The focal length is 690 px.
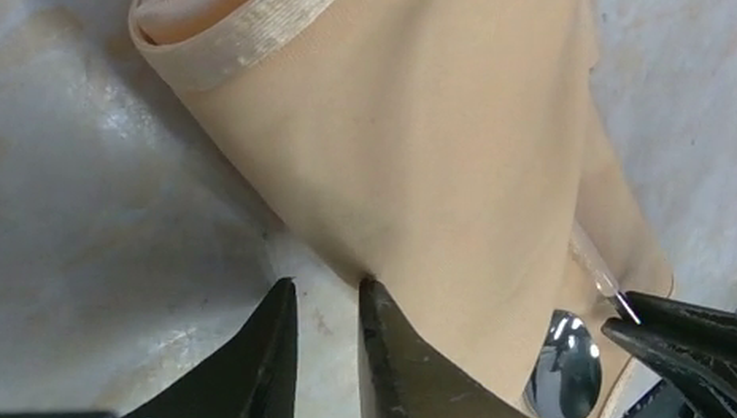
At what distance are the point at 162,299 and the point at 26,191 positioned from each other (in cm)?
3.6

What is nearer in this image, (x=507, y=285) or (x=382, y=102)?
(x=382, y=102)

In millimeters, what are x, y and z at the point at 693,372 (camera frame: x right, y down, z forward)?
(102, 51, 221)

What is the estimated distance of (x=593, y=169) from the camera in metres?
0.209

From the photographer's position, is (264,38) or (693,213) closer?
(264,38)

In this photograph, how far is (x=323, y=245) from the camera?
13.1 cm

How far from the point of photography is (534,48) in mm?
137

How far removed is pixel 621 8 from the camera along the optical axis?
0.209 m

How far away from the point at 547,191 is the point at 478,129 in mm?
36

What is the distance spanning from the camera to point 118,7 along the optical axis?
104 millimetres

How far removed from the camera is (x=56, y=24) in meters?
0.098

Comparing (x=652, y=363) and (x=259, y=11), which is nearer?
(x=259, y=11)

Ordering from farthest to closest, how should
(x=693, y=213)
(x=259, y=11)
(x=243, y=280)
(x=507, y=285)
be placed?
(x=693, y=213), (x=507, y=285), (x=243, y=280), (x=259, y=11)

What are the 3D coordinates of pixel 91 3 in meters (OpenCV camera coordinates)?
(-0.042, -0.031, 0.101)

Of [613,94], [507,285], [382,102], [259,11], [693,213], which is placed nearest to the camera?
[259,11]

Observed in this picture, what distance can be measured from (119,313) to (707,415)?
201mm

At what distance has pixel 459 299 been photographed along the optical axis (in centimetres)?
16.1

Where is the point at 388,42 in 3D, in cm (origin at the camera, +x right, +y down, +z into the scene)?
(0.3, -2.6, 10.7)

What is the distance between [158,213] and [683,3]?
195 millimetres

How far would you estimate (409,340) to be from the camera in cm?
10.8

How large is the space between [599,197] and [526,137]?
8.0cm

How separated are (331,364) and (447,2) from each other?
0.327 ft

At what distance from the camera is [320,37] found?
0.315 ft
